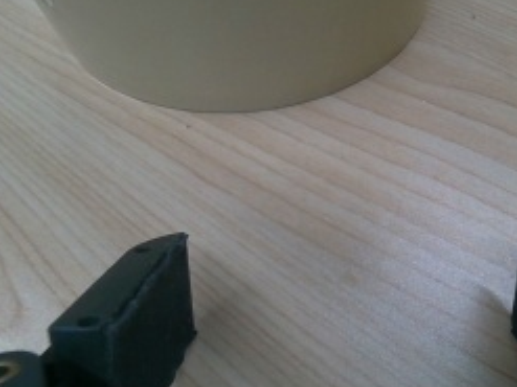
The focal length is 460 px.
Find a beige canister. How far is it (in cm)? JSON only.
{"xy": [201, 42], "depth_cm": 11.4}
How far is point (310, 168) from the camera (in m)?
0.127
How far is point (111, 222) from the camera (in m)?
0.118
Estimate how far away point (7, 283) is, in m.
0.110
